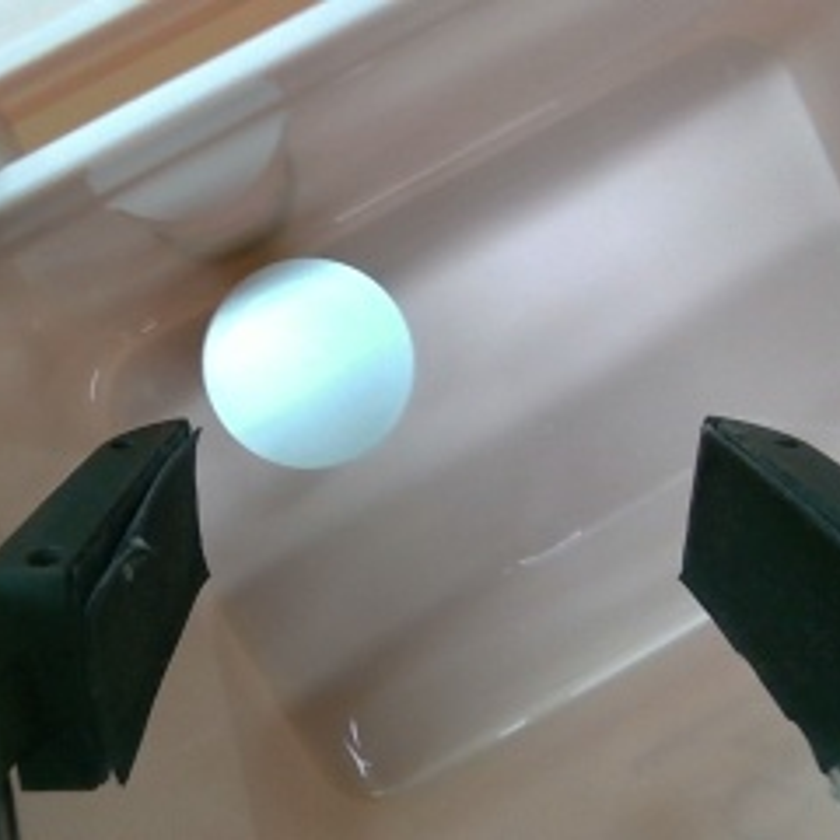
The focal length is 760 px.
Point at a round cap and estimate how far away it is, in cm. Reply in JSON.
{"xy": [309, 362], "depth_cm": 14.2}
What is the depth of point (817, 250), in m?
0.21
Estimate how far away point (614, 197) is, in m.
0.20
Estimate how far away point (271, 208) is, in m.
0.19
